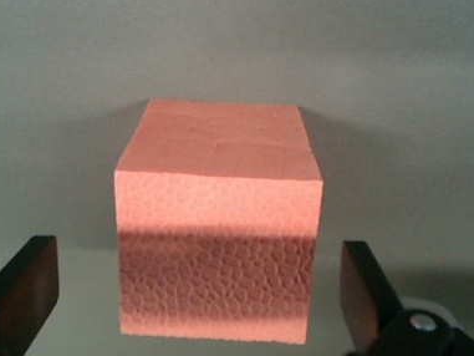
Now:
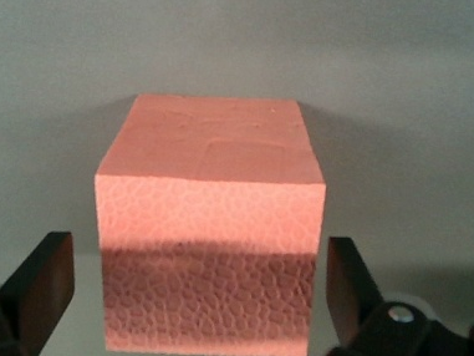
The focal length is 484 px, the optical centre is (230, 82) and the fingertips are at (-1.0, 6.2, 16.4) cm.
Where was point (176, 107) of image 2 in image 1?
[185, 111]
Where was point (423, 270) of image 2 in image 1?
[419, 268]
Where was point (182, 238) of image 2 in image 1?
[192, 229]
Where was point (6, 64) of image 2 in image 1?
[28, 70]
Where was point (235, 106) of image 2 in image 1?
[240, 110]
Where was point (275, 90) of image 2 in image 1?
[277, 96]
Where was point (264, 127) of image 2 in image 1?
[267, 129]
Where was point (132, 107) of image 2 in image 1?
[145, 111]
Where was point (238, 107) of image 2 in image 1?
[243, 111]
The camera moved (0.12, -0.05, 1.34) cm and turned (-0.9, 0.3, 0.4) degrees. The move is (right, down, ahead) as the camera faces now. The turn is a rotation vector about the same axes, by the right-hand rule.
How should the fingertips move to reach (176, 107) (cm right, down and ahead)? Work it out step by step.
Match in image 1: (185, 111)
Lens distortion: small
Without the rotation = (185, 111) rotated by (0.9, -0.3, -0.4) degrees = (183, 104)
Disparity in x = 183 - 176 = 7 px, too small to triangulate
Depth ≈ 16.9 cm
Right of the camera = (x - centre x) · depth / focal length = (176 - 230) · 16.9 / 484 = -1.9 cm
Down from the camera = (y - centre y) · depth / focal length = (107 - 82) · 16.9 / 484 = 0.9 cm
Offset = (right, down, depth) - fingertips = (-1.9, 0.9, 16.9) - (-1.0, 6.2, 16.4) = (-0.9, -5.3, 0.5) cm
Would the fingertips close on that exact spot? no
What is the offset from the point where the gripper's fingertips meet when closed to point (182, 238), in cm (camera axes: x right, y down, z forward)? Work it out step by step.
Match in image 1: (192, 229)
Lens distortion: small
Without the rotation = (192, 229) rotated by (0.9, -0.3, -0.4) degrees = (191, 221)
Disparity in y = 221 - 238 = -17 px
Pixels from centre = 221 - 82 = 139 px
Depth = (focal length · move down - pixels from centre · move ahead) / disparity = (484 · (-0.05) - 139 · 1.34) / (-17) = (-24.2 - 186.26) / (-17) = -210.46 / (-17) = 12.4 cm
Right of the camera = (x - centre x) · depth / focal length = (182 - 230) · 12.4 / 484 = -1.2 cm
Down from the camera = (y - centre y) · depth / focal length = (238 - 82) · 12.4 / 484 = 4.0 cm
Offset = (right, down, depth) - fingertips = (-1.2, 4.0, 12.4) - (-1.0, 6.2, 16.4) = (-0.2, -2.2, -4.0) cm
Would the fingertips close on that exact spot? no
